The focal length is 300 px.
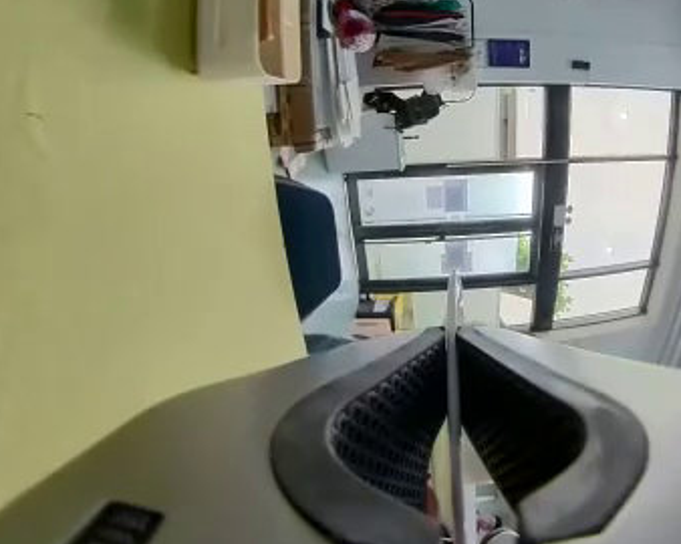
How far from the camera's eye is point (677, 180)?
2.29 m

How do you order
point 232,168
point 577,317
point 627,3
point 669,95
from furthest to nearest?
point 577,317 > point 669,95 > point 627,3 > point 232,168

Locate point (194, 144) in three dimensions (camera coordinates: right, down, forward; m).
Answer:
(-0.236, -0.181, 0.452)

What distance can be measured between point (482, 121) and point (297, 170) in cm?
211.9

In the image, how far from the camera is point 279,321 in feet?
2.48

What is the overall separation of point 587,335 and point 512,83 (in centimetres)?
376.5

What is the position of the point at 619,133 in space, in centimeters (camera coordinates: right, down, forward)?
(330.1, -150.7, 236.4)

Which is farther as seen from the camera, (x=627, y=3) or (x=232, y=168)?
(x=627, y=3)

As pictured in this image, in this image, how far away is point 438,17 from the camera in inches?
72.50

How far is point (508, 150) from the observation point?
290.1cm

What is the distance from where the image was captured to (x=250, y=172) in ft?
2.00

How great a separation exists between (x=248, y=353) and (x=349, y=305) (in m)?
3.25

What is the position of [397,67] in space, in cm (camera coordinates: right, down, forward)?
(38.8, -166.6, 211.1)

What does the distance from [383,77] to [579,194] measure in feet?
9.21

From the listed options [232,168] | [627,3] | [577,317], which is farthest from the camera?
[577,317]

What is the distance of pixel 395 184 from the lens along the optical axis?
3475 millimetres

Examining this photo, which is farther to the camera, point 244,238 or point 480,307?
point 480,307

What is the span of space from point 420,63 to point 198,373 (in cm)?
250.1

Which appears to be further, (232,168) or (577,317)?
(577,317)

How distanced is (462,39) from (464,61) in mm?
221

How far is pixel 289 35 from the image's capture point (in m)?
0.42

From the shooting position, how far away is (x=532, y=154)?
2.84 metres

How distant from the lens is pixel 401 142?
2.85m
